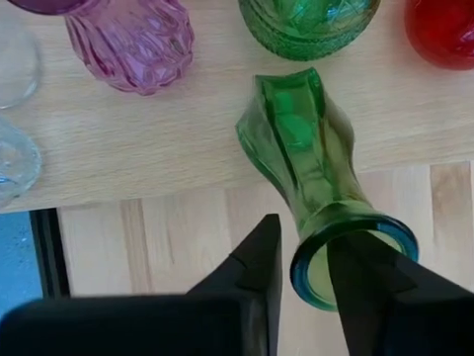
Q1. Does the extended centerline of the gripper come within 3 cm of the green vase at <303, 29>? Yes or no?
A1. No.

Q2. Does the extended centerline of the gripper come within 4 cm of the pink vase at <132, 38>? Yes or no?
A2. No.

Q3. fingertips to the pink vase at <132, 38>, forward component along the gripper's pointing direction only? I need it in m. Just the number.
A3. 0.047

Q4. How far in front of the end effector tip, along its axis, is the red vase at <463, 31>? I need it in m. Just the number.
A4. 0.096

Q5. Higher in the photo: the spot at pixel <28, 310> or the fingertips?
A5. The fingertips.

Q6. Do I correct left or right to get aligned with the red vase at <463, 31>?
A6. right

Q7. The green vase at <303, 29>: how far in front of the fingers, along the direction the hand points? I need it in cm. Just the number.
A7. 6.8

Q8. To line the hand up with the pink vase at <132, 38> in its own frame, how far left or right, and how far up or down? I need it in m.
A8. left by 0.066 / up by 0.063

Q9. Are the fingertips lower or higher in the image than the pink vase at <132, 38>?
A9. Lower.

